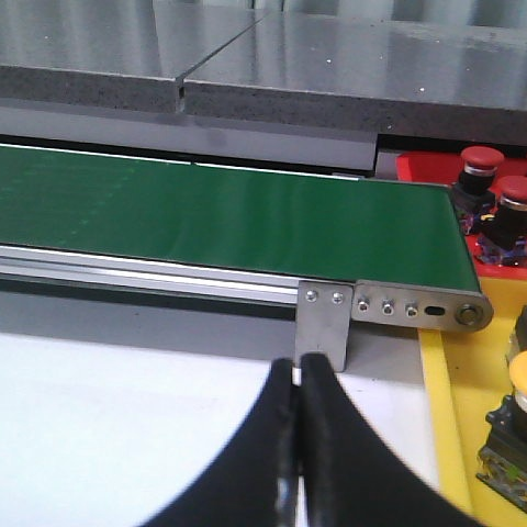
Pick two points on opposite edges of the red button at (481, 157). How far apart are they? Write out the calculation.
Actual span ≈ 3.6 cm
Opposite edges: (461, 157), (503, 157)
Span in the image = 503 - 461 = 42 px
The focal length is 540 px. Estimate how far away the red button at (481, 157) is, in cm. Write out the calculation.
Distance from the camera = focal length · actual span / span in the image = 540 · 3.6 / 42 = 46.3 cm
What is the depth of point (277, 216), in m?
0.385
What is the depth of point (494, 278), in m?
0.403
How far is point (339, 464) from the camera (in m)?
0.074
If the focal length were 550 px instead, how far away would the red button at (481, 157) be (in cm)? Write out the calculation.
Distance from the camera = focal length · actual span / span in the image = 550 · 3.6 / 42 = 47.1 cm
